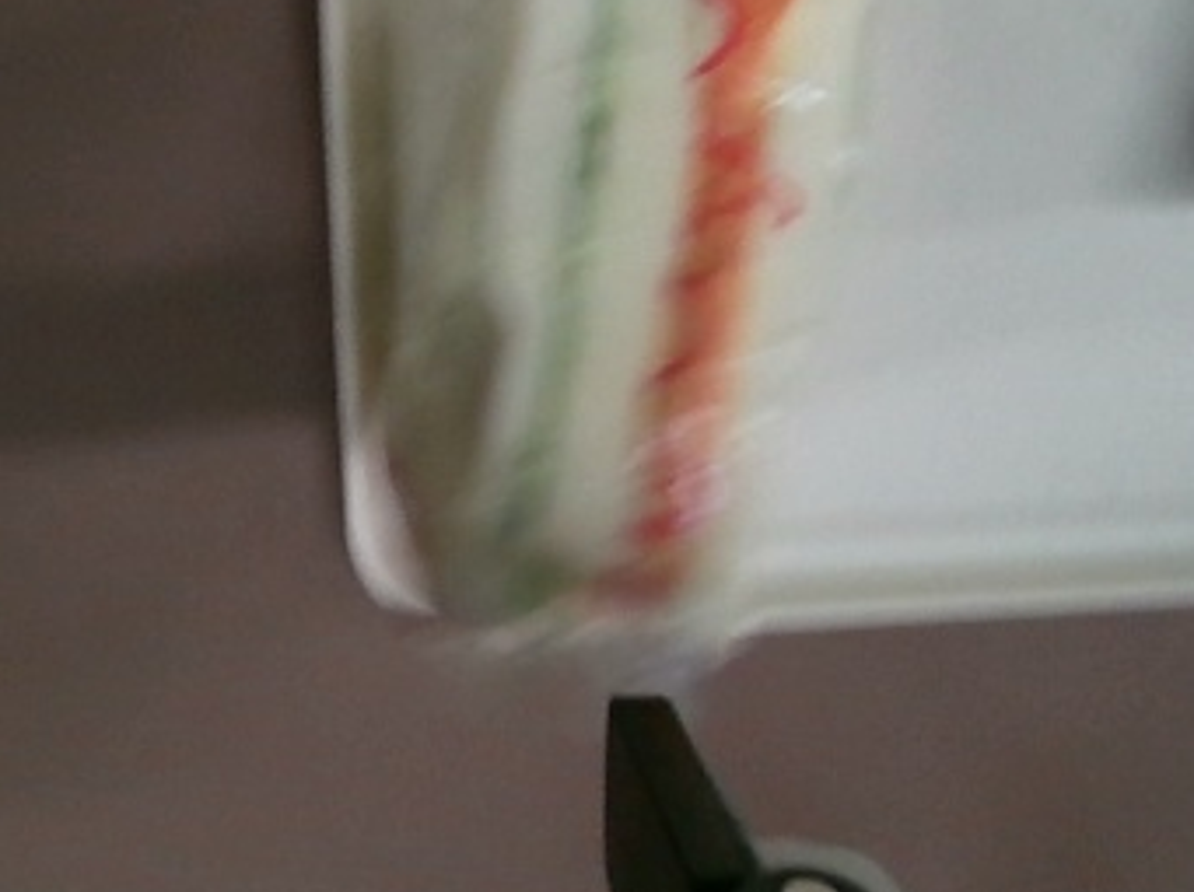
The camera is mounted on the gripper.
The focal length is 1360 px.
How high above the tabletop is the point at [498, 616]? It's 84 mm up.
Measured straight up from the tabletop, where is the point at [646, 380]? Its height is 81 mm.
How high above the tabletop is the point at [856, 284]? It's 0 mm up.
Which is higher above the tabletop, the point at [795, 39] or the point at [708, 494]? It's the point at [708, 494].
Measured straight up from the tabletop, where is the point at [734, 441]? Its height is 86 mm.
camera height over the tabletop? It's 238 mm up.
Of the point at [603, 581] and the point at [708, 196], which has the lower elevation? It's the point at [708, 196].
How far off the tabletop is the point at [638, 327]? It's 78 mm up.
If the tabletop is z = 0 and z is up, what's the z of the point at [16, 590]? Its height is 0 mm.
